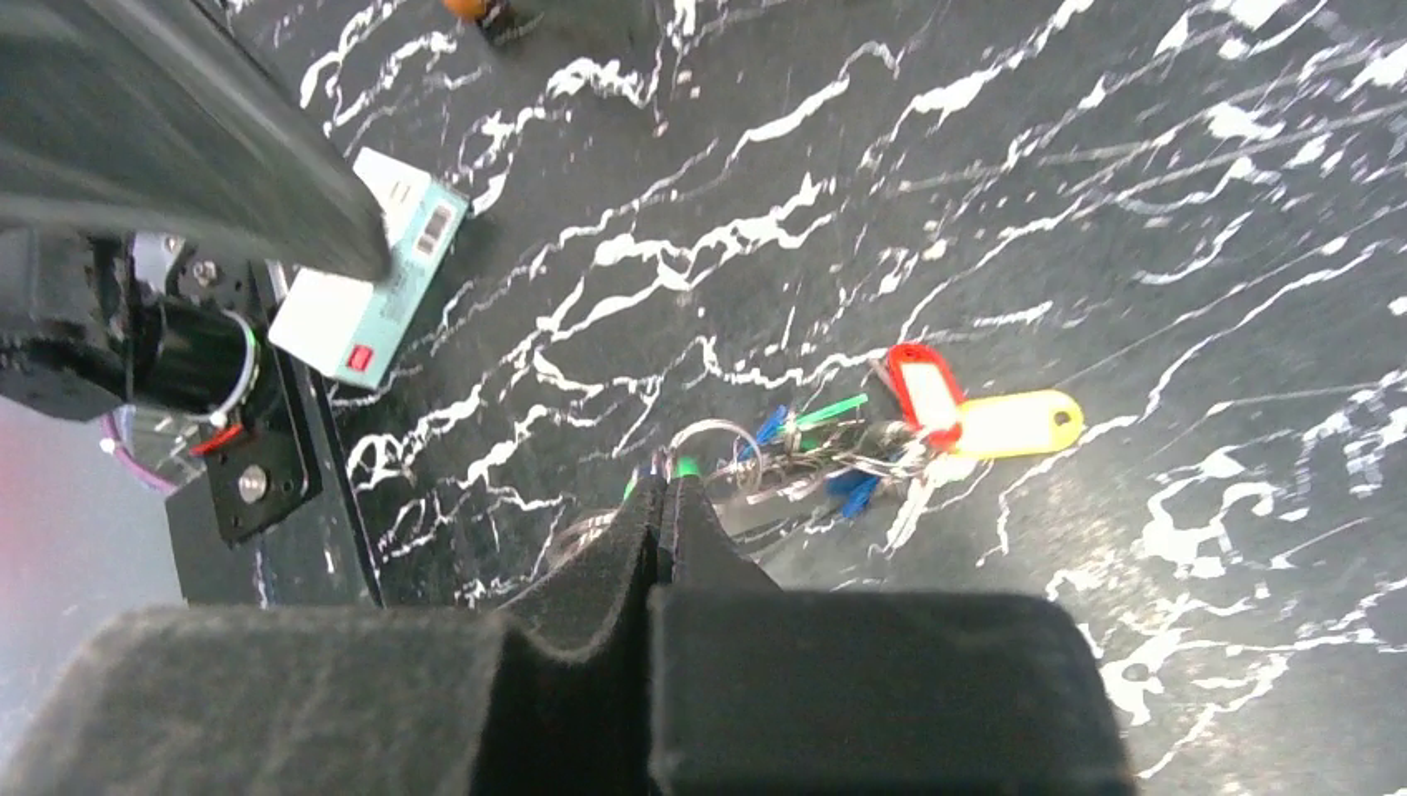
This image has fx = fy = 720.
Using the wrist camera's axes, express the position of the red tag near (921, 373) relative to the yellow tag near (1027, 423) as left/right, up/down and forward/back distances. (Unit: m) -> Left 0.035 m / up 0.019 m / forward 0.012 m.
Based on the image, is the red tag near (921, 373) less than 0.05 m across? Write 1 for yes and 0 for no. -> 1
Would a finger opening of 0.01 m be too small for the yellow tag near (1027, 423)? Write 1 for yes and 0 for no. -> 1
